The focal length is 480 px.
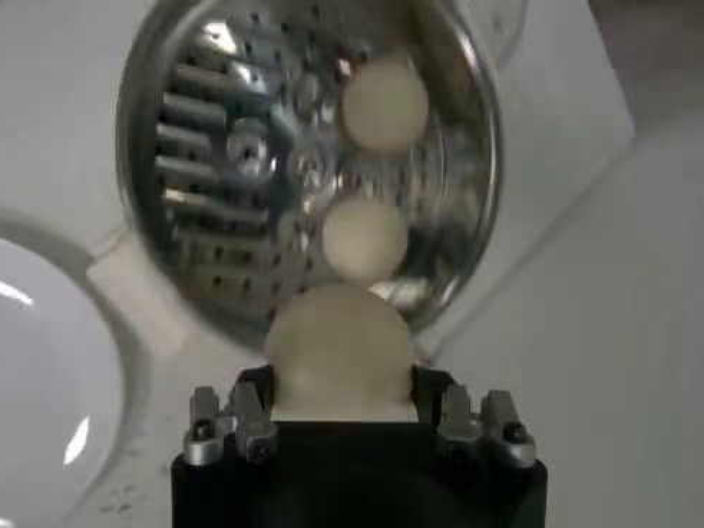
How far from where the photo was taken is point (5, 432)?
0.428 metres

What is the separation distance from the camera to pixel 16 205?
0.425 meters

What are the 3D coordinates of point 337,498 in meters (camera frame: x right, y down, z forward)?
(-0.004, 0.063, 0.126)

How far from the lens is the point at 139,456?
0.489 metres

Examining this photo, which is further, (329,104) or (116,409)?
(116,409)

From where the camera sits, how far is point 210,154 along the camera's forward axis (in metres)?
0.362

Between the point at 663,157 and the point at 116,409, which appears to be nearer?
the point at 116,409

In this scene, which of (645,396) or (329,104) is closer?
(329,104)

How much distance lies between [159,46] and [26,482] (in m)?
0.424

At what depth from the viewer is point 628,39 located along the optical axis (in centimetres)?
111.0

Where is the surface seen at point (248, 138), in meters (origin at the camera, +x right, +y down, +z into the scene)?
(-0.083, -0.100, 0.377)

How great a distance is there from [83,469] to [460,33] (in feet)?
1.741

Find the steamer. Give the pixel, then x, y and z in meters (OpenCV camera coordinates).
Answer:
[481, 172], at (0.105, -0.074, 0.397)

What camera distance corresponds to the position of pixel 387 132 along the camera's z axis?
0.408 metres

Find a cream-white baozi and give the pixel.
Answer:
(337, 349)

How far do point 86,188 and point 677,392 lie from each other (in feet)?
2.726

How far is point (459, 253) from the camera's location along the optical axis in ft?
1.257

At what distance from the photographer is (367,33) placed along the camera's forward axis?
41.2 centimetres

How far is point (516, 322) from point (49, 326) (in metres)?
0.531
